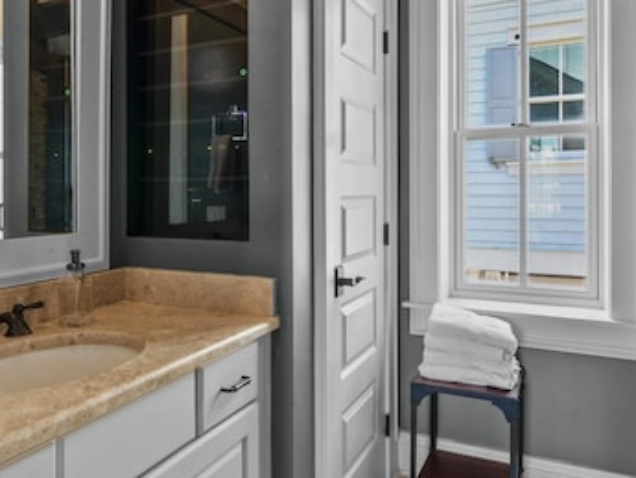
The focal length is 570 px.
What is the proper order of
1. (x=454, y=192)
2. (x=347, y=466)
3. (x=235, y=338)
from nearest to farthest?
(x=235, y=338), (x=347, y=466), (x=454, y=192)

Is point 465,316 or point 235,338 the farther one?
point 465,316

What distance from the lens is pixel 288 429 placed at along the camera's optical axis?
171cm

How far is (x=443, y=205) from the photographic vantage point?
2.56 m

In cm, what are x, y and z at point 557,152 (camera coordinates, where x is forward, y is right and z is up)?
(245, 102, 38)

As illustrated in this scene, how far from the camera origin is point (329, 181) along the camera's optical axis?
1828 millimetres

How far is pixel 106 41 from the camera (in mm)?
1757

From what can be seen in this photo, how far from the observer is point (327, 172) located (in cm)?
181

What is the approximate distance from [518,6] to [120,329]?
2.11 m

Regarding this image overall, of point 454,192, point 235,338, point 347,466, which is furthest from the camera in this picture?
point 454,192

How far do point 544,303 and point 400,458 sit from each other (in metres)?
0.93

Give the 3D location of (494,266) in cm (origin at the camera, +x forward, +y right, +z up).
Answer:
(260, 78, -11)

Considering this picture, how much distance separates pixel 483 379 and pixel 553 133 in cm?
106

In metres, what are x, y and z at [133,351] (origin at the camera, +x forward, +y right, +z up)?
(1.45, -0.47, -0.28)

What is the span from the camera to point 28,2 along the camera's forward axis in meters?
1.51

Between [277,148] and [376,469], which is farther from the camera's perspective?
[376,469]

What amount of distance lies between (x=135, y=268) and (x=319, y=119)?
2.57 feet

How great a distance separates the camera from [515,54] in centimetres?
248

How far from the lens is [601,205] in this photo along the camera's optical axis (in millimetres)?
2370

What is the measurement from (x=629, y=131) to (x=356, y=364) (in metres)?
1.37

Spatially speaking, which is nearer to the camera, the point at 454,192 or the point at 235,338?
the point at 235,338

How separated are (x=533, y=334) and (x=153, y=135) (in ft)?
5.60

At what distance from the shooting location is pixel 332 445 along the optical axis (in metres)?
1.96
